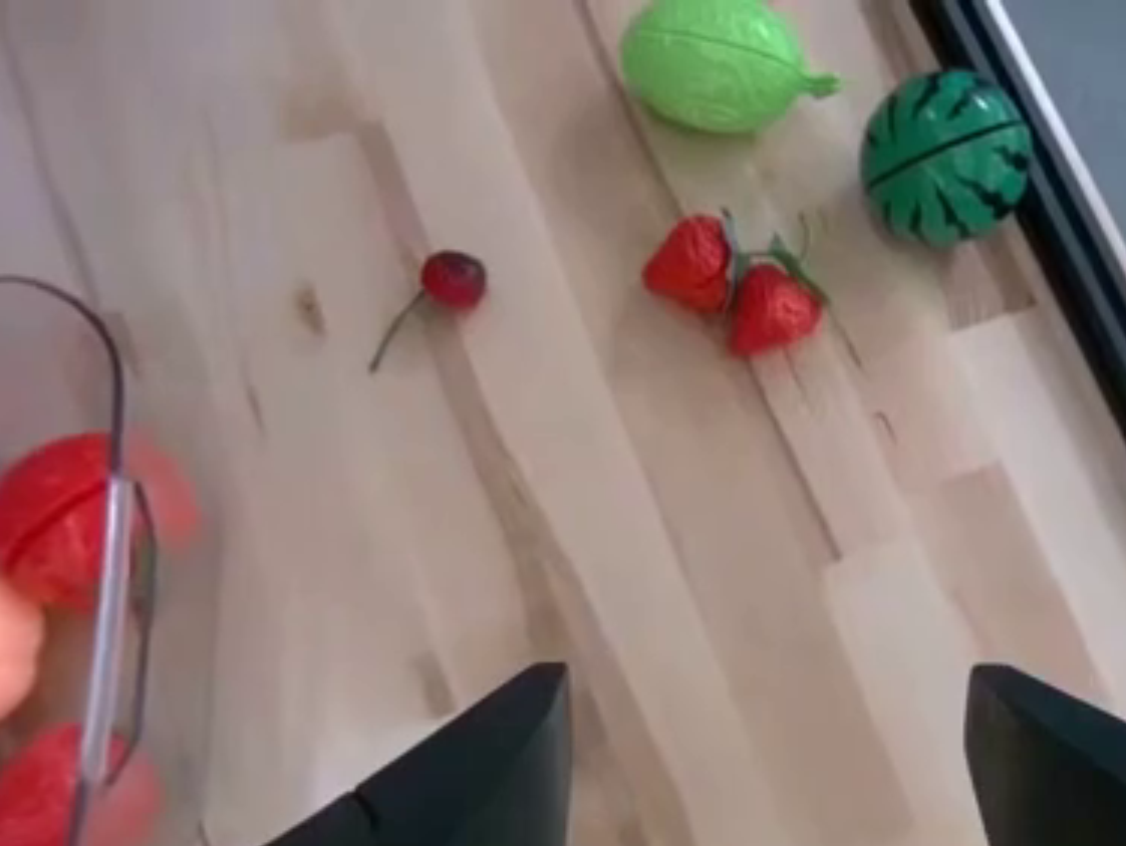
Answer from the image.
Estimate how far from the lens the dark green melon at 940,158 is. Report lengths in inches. 13.5
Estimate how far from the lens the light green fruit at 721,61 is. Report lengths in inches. 13.9
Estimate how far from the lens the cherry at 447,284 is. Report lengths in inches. 13.6
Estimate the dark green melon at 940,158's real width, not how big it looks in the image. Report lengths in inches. 2.3
